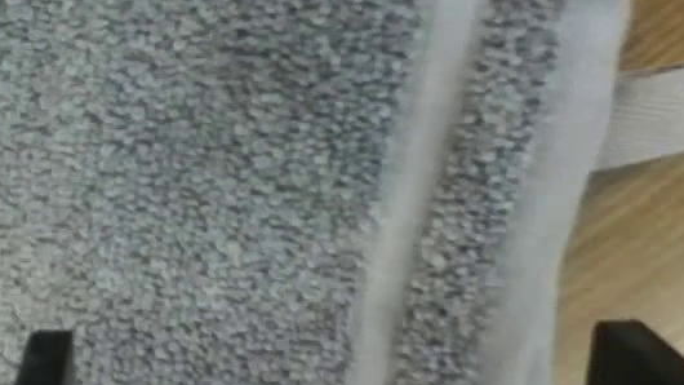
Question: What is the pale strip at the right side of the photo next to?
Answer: The white edge of the speckled fabric

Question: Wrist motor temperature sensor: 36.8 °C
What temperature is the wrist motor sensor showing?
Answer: 36.8 °C

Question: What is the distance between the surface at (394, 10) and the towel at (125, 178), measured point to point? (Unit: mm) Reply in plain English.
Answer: Straight line: 66mm.

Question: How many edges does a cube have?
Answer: Twelve

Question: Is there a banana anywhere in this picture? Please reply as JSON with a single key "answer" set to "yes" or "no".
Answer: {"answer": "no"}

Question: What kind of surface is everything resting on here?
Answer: A wood-look surface

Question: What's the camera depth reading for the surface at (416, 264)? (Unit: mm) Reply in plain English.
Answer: The depth is 212mm.

